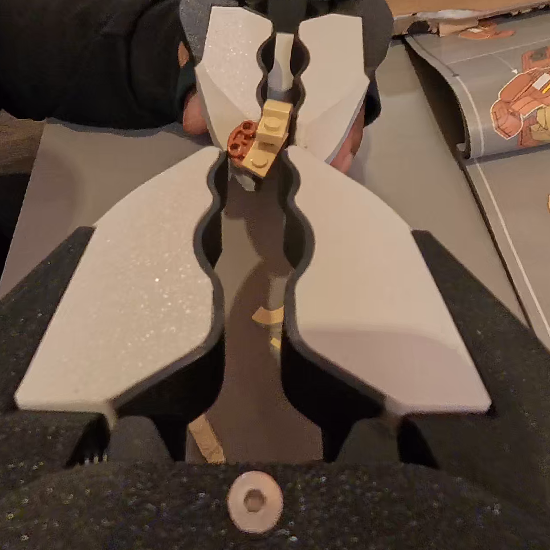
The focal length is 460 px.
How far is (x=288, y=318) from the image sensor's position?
0.079 metres

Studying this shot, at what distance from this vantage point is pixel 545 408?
7.0 cm

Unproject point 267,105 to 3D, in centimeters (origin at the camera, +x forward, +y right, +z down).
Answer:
(13.2, -0.2, -5.3)

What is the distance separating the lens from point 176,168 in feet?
0.358

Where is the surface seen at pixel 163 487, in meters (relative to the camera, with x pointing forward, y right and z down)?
(0.056, -0.012, 0.022)

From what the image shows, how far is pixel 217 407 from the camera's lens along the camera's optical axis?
242 mm

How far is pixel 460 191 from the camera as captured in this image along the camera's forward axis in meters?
0.264

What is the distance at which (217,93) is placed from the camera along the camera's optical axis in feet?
0.492

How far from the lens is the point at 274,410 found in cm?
23.6

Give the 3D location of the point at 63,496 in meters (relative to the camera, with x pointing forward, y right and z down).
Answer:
(0.054, -0.023, 0.023)

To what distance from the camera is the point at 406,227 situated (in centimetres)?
9.7

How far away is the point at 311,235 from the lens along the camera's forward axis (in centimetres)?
9.4
